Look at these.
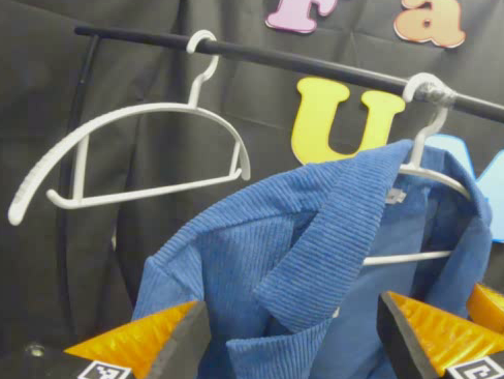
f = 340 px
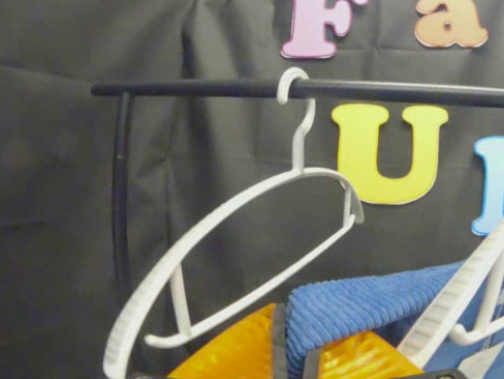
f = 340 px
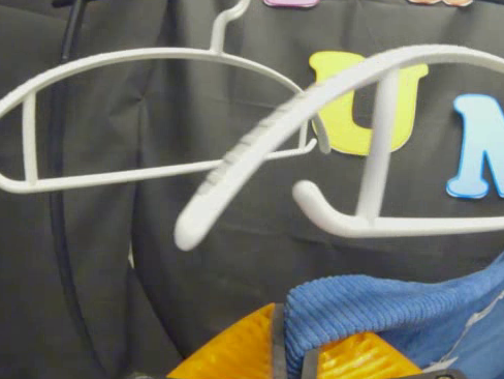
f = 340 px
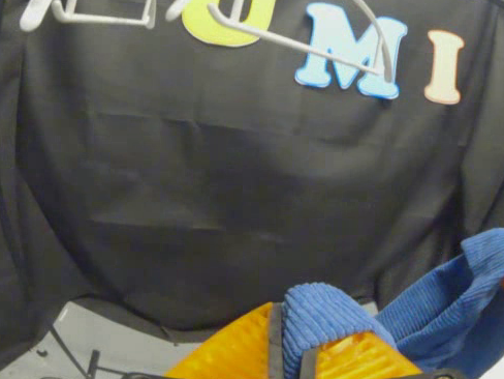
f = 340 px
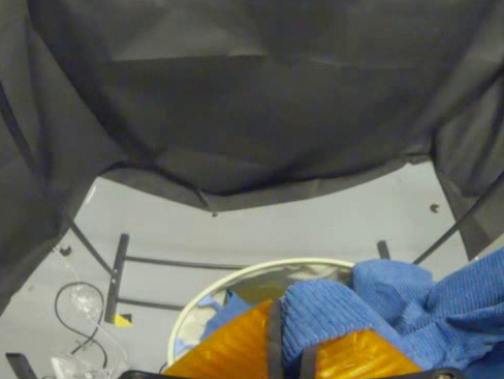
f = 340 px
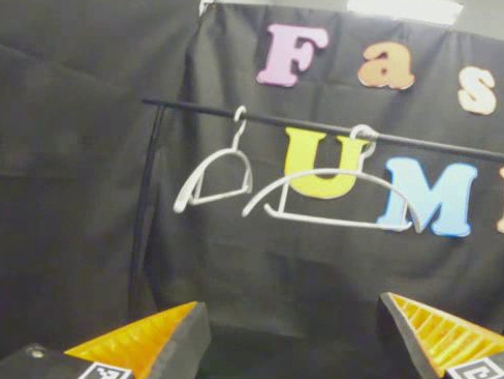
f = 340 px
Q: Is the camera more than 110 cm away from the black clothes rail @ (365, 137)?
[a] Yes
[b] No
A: b
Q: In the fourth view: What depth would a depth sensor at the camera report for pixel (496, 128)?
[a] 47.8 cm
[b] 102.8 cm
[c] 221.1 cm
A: b
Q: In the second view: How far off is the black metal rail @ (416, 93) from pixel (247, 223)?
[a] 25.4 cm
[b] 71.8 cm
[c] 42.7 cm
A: b
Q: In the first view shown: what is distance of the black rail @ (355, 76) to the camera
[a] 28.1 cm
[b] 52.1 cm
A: a
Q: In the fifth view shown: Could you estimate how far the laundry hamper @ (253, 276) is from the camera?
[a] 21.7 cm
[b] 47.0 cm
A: b
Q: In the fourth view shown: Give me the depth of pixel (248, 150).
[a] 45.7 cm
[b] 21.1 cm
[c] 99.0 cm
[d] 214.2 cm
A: c
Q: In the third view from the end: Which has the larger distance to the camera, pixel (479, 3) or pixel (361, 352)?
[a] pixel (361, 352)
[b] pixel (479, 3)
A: b
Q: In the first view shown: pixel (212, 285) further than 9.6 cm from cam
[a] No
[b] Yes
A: b
